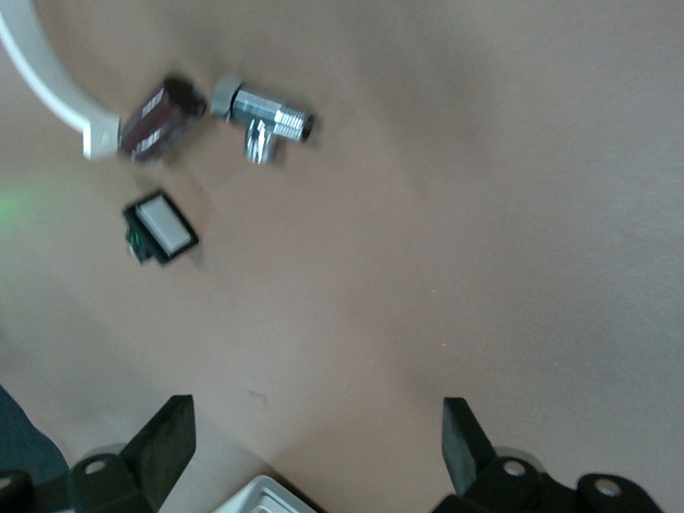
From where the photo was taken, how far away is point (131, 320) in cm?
42.1

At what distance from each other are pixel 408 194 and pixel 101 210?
26.9 centimetres

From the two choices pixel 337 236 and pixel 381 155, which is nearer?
pixel 381 155

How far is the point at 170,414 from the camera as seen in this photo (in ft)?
0.438

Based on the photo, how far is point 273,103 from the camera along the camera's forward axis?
0.773 feet

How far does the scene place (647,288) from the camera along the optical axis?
220 millimetres

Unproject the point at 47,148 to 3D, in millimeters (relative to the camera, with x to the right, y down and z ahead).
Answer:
(-244, -90, 349)

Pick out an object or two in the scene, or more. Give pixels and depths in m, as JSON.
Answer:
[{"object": "chrome fitting", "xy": [264, 112], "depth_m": 0.236}, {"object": "flat white cap", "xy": [160, 226], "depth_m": 0.310}]

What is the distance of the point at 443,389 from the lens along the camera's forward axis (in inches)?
12.06

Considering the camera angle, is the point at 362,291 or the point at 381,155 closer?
the point at 381,155

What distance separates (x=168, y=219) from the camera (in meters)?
0.315

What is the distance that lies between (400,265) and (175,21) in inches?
7.96

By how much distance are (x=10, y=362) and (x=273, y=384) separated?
45.3 cm

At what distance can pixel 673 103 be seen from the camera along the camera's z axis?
181 mm

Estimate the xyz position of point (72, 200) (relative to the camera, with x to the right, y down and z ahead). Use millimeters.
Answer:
(-236, -49, 369)

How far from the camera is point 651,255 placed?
0.211 m

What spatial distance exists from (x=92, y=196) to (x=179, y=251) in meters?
0.107
